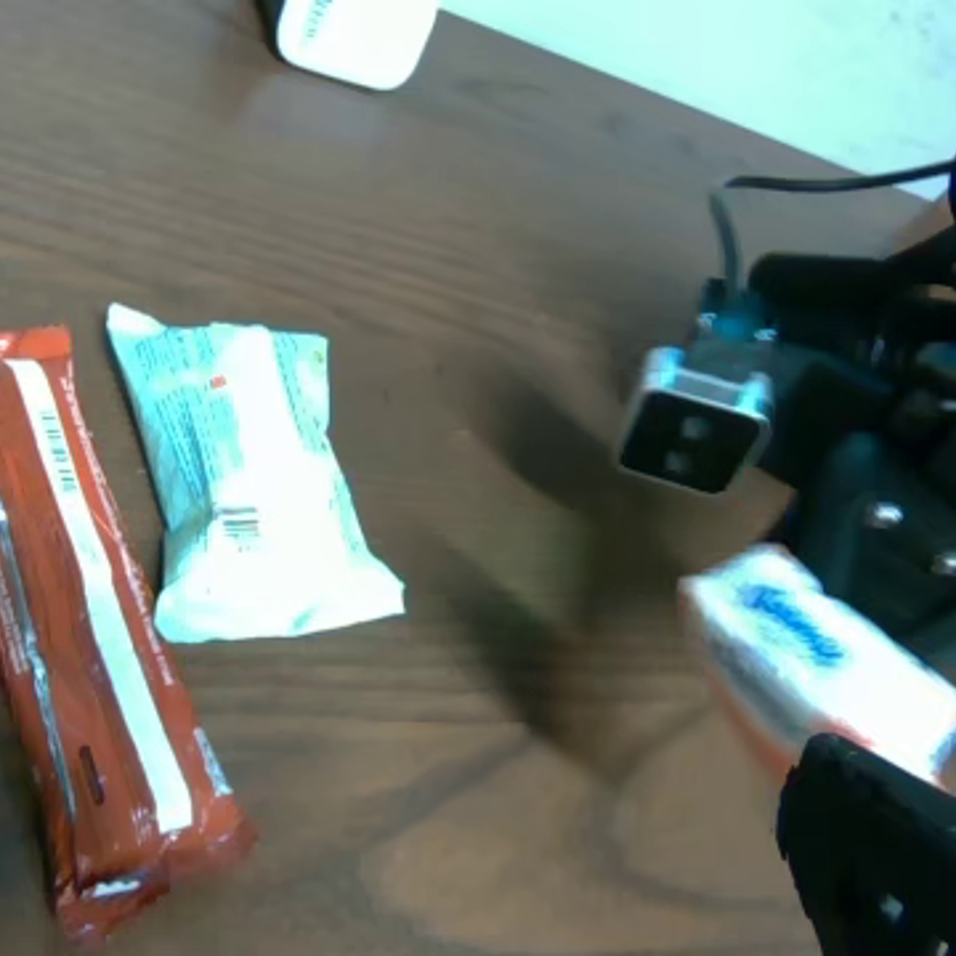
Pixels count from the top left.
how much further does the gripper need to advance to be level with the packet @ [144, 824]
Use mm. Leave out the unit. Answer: 80
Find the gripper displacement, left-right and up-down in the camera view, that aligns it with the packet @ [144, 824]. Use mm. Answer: left by 53 and down by 95
